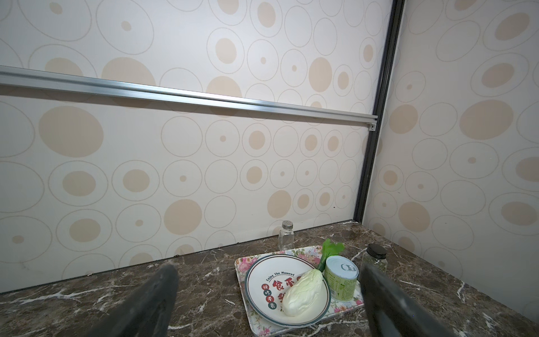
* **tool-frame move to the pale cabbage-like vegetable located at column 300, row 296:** Right 2.6in, then down 11.9in, then forward 6.6in
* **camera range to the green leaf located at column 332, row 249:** 19.0in
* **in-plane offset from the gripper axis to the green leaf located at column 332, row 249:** Right 6.5in, then down 12.0in
